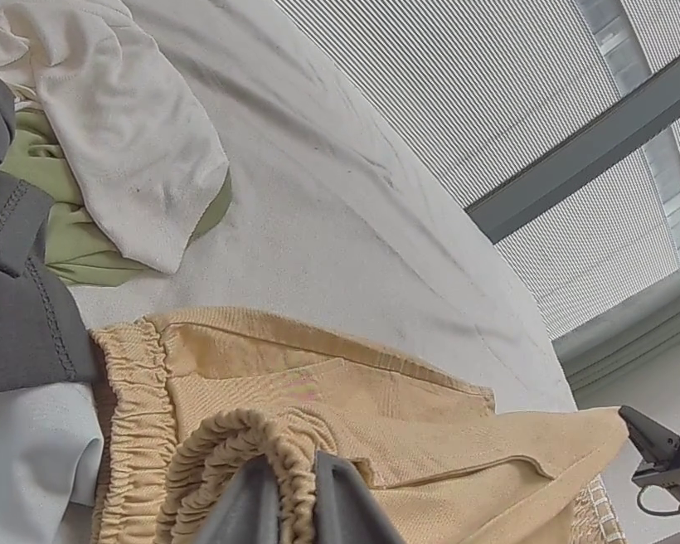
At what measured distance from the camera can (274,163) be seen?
406 millimetres

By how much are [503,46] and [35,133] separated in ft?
4.232

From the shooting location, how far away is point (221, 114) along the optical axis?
0.371 meters

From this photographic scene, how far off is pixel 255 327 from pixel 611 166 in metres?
1.438

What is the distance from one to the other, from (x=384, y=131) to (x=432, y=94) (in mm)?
348

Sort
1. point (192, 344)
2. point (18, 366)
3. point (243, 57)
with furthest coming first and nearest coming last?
point (243, 57) → point (192, 344) → point (18, 366)

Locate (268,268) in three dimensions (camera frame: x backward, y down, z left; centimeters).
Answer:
(-31.9, -0.3, 5.3)

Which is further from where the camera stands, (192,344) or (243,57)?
(243,57)

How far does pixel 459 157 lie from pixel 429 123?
0.550ft

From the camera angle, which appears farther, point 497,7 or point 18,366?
point 497,7

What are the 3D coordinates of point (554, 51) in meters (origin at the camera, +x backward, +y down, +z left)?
(-1.145, -0.650, -0.666)

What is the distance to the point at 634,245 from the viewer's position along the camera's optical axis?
1.611 meters

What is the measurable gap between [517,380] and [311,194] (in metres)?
0.535

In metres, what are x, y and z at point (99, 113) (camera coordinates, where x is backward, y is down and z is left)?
(-0.200, -0.085, 0.129)

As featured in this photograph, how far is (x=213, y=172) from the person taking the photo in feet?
0.906

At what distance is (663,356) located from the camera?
1.736 m

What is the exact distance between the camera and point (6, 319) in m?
0.124

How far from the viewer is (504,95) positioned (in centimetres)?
123.7

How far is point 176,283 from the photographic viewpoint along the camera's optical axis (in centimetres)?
24.0

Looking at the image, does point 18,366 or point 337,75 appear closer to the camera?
point 18,366

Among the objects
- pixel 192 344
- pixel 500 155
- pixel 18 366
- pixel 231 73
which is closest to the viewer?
pixel 18 366

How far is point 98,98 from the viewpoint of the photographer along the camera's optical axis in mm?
200

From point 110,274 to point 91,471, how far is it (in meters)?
0.106
